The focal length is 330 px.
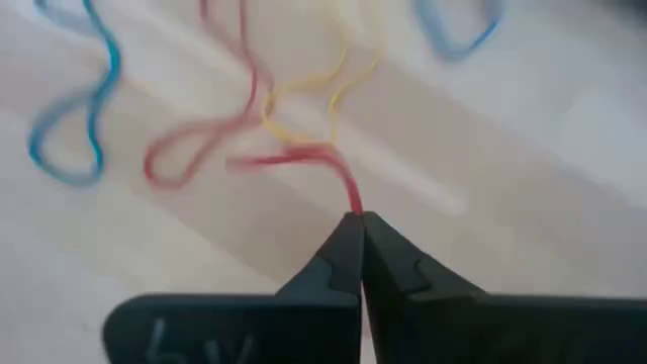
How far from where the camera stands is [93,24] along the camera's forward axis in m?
0.19

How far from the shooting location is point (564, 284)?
0.18m

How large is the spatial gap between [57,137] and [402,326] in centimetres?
21.1

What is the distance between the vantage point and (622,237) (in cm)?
18.2

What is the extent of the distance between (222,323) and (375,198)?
0.15m

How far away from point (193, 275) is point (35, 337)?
88 mm

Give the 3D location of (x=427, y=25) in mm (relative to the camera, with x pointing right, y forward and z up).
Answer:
(62, 193, 92)

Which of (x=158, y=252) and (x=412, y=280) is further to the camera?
(x=158, y=252)

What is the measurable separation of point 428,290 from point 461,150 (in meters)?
0.14

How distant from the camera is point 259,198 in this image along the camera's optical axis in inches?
7.15

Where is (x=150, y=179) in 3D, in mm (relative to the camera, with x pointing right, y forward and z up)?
(-96, 182, 1)

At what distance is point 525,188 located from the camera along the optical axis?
0.604 ft

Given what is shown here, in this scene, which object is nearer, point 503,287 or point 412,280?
point 412,280

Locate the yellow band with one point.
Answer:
(307, 82)

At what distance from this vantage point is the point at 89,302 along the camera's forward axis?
0.17 meters

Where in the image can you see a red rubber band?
(303, 157)

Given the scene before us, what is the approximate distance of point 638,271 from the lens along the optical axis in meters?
0.18

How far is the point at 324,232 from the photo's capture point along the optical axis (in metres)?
0.18
